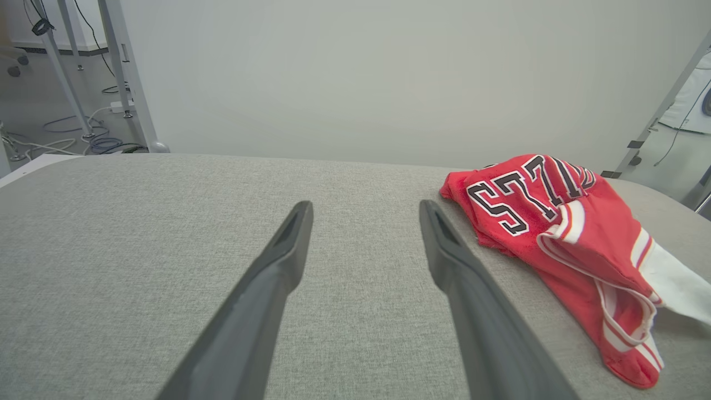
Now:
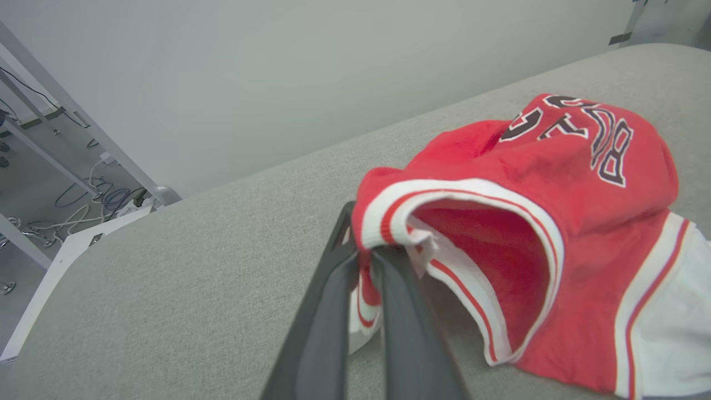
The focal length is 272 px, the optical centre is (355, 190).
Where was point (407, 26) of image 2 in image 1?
[437, 95]
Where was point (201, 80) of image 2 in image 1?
[247, 66]
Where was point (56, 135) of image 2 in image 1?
[78, 71]
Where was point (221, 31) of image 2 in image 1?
[284, 34]
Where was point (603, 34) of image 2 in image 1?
[596, 166]
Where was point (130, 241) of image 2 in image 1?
[116, 165]
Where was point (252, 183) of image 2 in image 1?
[255, 160]
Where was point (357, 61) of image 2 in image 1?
[386, 106]
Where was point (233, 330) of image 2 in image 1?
[185, 267]
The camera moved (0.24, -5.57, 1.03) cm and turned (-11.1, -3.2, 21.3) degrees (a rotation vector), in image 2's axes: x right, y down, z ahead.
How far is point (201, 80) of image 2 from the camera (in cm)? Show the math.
In image 1: (247, 66)
Lens distortion: small
With the camera's turn undone = (247, 66) rotated by (11.1, 3.2, -21.3) degrees = (204, 52)
Disparity in y = 52 - 80 = -28 px
Pixels from centre = 52 - 190 = -138 px
Depth = (focal length * move down - pixels from centre * move ahead) / disparity = (272 * (-5.57) - (-138) * 1.03) / (-28) = (-1515.04 - (-142.14)) / (-28) = -1372.9 / (-28) = 49.0 cm
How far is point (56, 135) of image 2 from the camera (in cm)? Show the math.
In image 1: (78, 71)
Lens distortion: too large to triangulate
Depth by eye ~ 183.5 cm
